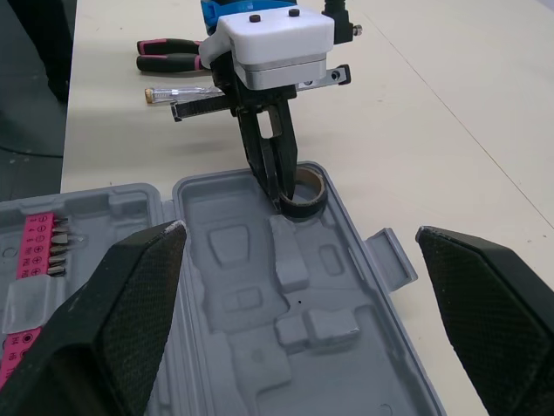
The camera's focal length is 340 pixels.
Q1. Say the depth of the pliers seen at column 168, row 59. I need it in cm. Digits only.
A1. 34.9

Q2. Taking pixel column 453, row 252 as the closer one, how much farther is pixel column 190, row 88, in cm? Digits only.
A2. 25.1

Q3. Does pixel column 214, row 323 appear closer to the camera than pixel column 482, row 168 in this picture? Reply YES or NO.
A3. YES

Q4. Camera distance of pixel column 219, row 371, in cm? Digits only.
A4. 18.3

